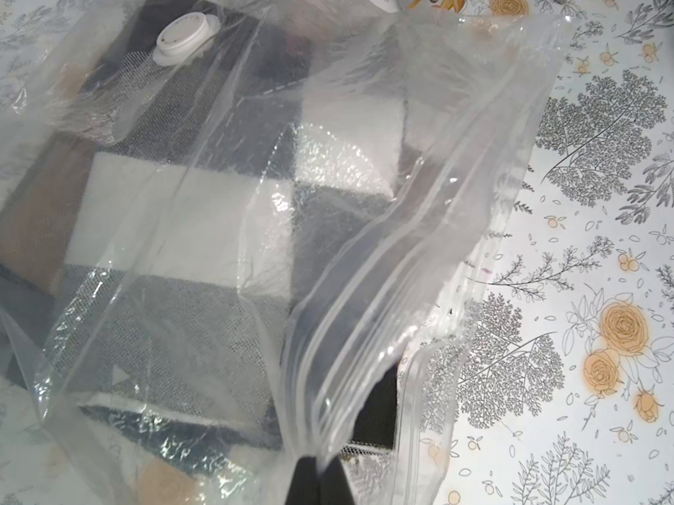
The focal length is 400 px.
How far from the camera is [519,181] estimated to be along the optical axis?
363 millimetres

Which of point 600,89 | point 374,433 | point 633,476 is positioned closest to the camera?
point 374,433

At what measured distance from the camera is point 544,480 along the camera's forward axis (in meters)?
0.304

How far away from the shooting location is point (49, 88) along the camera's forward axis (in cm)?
33.5

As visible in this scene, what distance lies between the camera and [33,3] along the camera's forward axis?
1.204ft

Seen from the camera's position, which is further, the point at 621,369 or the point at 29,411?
the point at 621,369

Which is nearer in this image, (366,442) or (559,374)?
(366,442)

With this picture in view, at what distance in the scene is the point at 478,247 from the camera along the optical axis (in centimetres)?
34.5

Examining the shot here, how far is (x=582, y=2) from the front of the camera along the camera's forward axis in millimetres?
433

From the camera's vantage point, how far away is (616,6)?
434 mm

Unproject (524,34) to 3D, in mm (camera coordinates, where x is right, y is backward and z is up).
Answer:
(183, -407, 202)

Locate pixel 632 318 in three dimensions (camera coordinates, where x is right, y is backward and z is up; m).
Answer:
(0.237, -0.342, -0.050)

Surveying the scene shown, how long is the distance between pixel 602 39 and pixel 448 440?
39.6 centimetres

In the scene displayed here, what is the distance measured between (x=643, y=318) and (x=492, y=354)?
0.427 ft

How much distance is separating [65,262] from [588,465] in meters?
0.393

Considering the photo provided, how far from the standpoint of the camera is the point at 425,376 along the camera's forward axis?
313 millimetres

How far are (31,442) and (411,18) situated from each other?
46.3 centimetres

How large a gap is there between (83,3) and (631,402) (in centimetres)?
58.2

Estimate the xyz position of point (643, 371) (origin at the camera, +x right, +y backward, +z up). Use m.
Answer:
(0.237, -0.332, -0.086)

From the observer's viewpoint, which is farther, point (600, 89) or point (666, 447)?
point (600, 89)

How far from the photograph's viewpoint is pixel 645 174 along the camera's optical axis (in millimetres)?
381

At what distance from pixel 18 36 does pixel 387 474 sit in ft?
1.584

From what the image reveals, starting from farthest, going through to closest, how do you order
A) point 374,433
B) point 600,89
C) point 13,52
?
point 600,89 > point 13,52 > point 374,433
